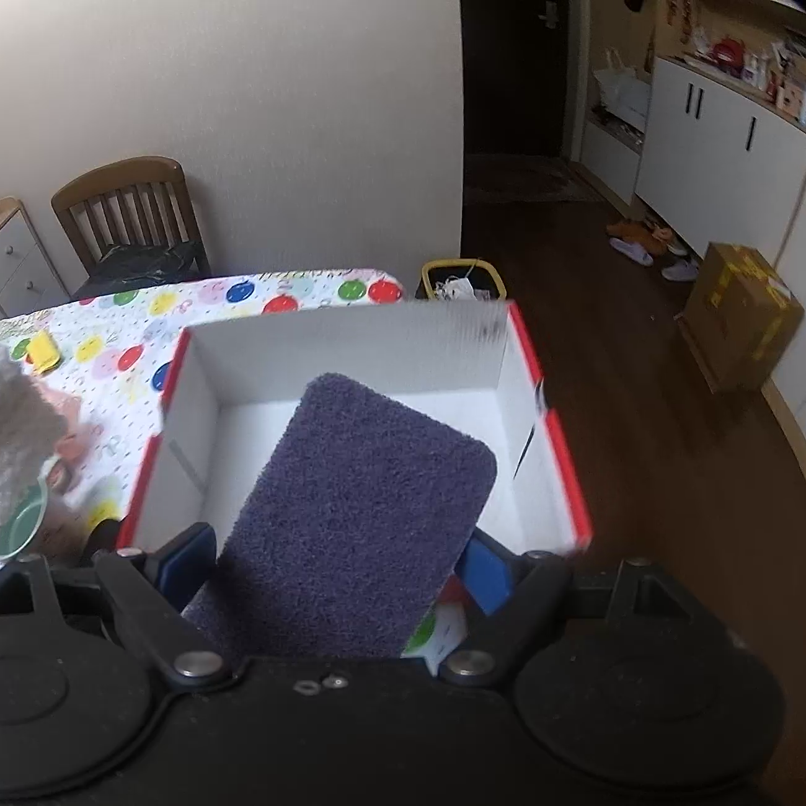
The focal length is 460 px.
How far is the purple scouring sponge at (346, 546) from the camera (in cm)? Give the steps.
Actual size ≈ 6.3 cm
Edges: (250, 494), (435, 595)
Size in pixels = √((435 − 250)² + (595 − 494)²) = 211 px
Depth = focal length × actual size / size in pixels = 460 × 6.3 / 211 = 13.7 cm
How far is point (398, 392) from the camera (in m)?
0.444
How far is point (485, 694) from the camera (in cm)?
5.0
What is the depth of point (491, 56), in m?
1.937
